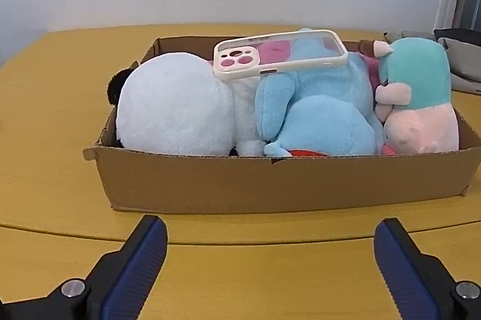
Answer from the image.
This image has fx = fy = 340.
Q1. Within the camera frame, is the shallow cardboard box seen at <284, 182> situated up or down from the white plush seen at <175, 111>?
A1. down

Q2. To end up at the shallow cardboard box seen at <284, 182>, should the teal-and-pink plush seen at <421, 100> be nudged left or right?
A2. left

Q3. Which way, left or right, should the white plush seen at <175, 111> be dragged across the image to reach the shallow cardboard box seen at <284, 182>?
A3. right

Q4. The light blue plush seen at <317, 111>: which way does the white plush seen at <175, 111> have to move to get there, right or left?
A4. right

